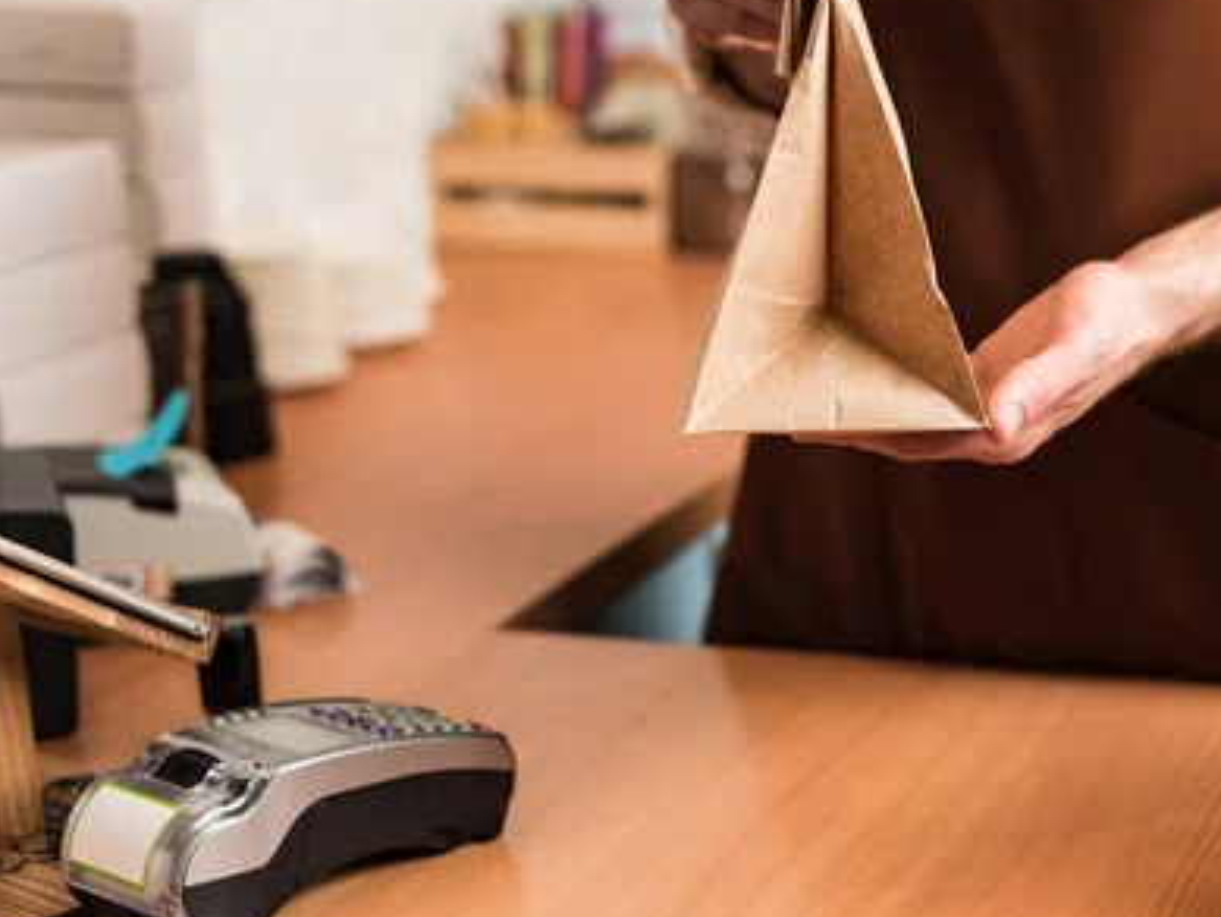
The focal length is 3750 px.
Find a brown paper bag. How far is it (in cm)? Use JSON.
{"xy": [833, 252], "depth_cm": 151.5}
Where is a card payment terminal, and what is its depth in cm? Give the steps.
Position in the image: (277, 811)
Opposite edges: (67, 868), (510, 748)
Size in pixels = √((510 - 67)² + (868 - 748)²) = 459 px
Real size ≈ 18.3 cm
Distance = focal length · real size / size in pixels = 3750 · 18.3 / 459 = 149.5 cm
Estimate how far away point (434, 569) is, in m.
2.040
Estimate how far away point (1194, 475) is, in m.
1.840
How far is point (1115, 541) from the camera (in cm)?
185.7
